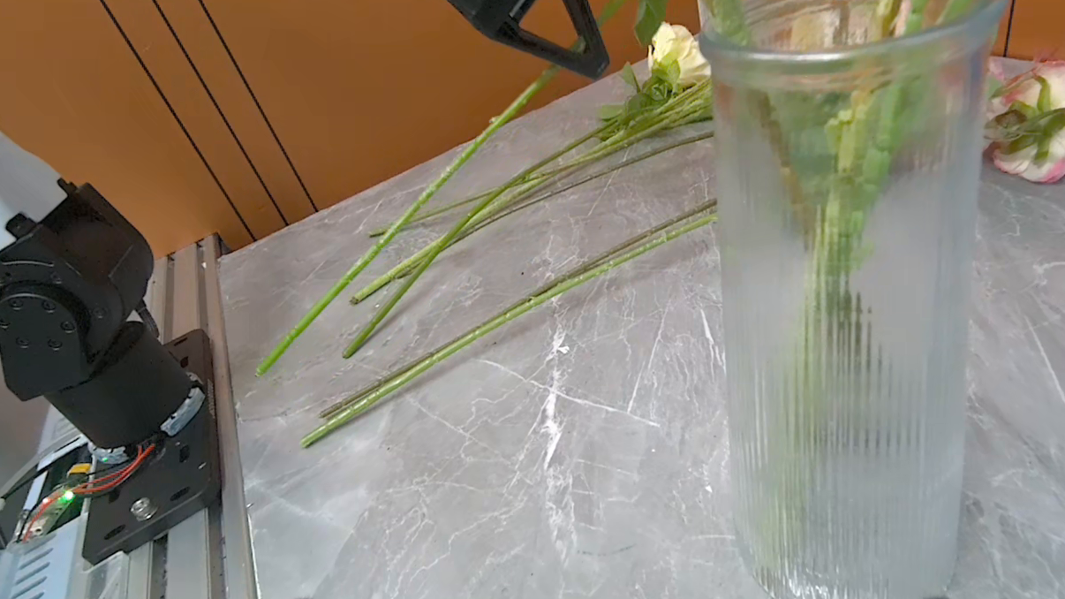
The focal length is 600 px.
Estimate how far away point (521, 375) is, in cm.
37.2
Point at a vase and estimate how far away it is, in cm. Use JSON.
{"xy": [846, 120], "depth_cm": 12.8}
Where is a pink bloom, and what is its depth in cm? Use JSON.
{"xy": [1046, 120], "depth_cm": 39.0}
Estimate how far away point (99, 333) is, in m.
0.341
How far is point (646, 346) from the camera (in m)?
0.367
